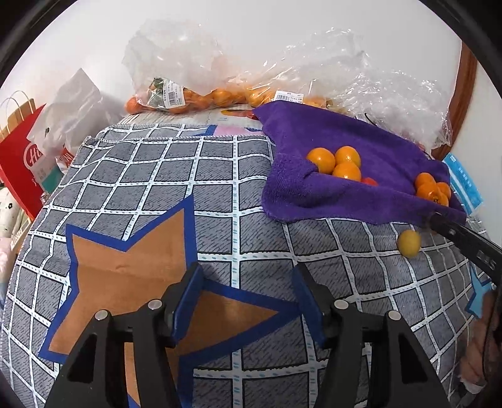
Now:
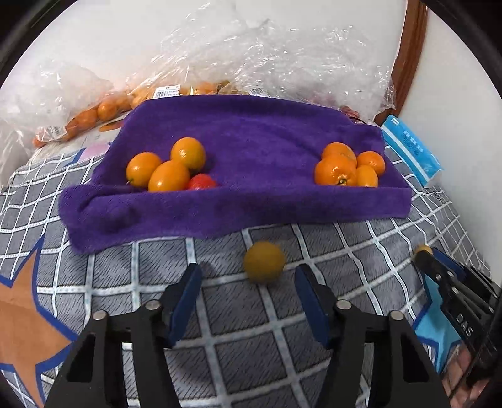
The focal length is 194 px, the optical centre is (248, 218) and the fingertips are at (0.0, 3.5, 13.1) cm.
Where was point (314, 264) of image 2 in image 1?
[424, 252]
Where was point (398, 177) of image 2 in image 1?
[458, 204]
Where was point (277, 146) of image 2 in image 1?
[384, 166]
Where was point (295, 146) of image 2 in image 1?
[395, 169]
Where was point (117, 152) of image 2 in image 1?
[293, 140]
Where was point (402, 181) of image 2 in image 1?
[460, 207]
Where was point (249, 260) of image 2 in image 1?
[404, 242]
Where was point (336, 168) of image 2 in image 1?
[432, 192]
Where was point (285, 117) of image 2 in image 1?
[378, 143]
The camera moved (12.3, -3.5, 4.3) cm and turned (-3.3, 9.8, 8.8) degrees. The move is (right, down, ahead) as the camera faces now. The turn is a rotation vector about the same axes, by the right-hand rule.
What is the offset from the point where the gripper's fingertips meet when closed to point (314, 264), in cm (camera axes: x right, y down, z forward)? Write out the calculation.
Match in image 1: (424, 252)
Lens distortion: too large to triangulate
Depth by eye ≈ 13.8 cm
Right of the camera ≈ 5.0 cm
Down from the camera ≈ 3.5 cm
From the fingertips = (right, down, depth) - fingertips = (5.0, 3.5, 13.8) - (0.0, 3.5, 13.1) = (5.0, 0.0, 0.7) cm
Between the fingers? no
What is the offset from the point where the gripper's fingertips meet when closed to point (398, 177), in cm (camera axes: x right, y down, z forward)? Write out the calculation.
Match in image 1: (458, 204)
Lens distortion: too large to triangulate
Depth by eye ≈ 18.8 cm
Right of the camera ≈ 19.3 cm
Down from the camera ≈ -5.2 cm
From the fingertips = (right, down, depth) - fingertips = (19.3, -5.2, 18.8) - (0.0, 3.5, 13.1) = (19.3, -8.7, 5.7) cm
Between the fingers? no
